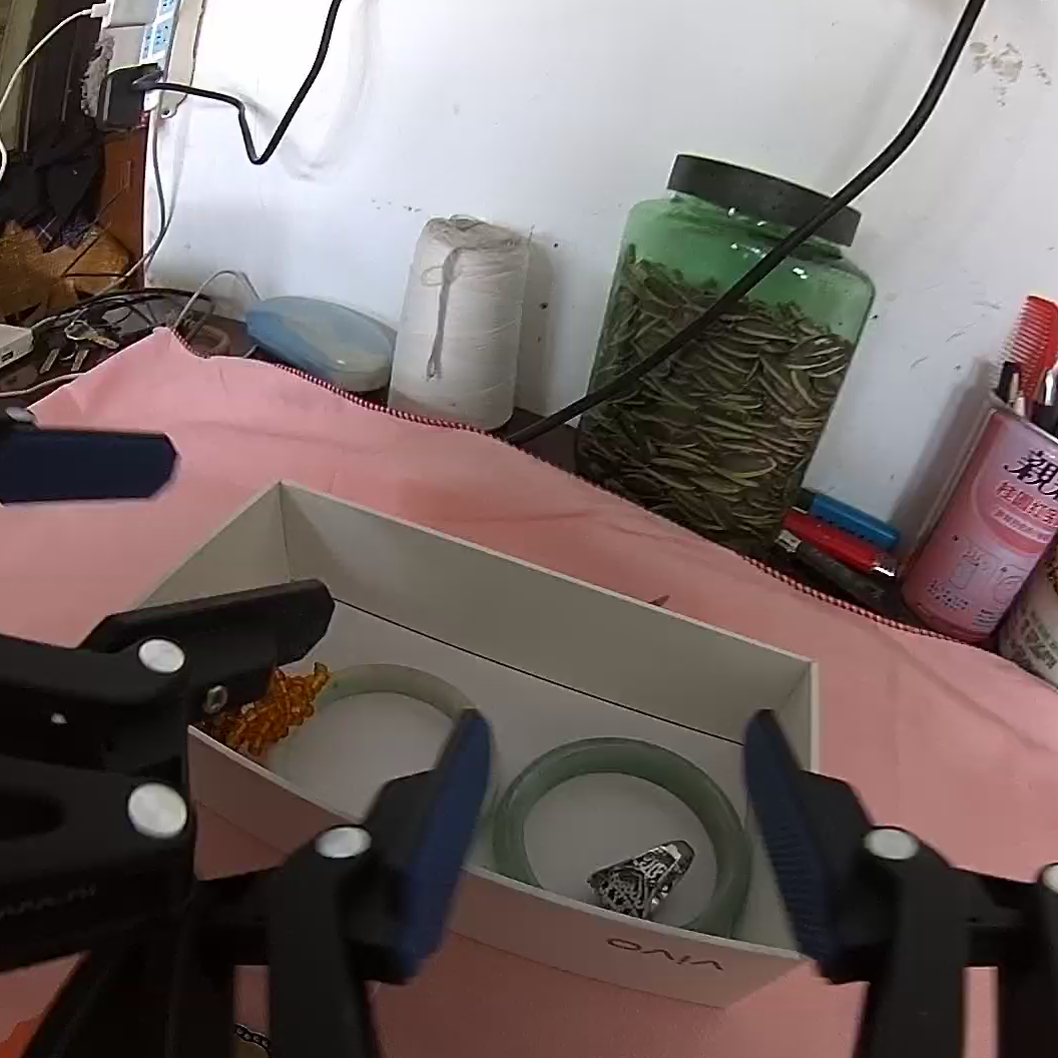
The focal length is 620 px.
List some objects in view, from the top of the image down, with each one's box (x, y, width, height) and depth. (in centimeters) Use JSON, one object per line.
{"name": "green plastic jar", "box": [576, 154, 299, 400], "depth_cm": 25.2}
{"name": "white thread spool", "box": [389, 216, 140, 214], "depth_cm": 29.9}
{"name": "white box", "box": [149, 484, 668, 523], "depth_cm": 19.7}
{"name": "green jade bangle", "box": [316, 664, 159, 57], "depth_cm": 18.3}
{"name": "green jade bangle", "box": [492, 737, 259, 200], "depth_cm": 18.1}
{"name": "silver ring", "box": [588, 840, 107, 80], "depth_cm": 13.9}

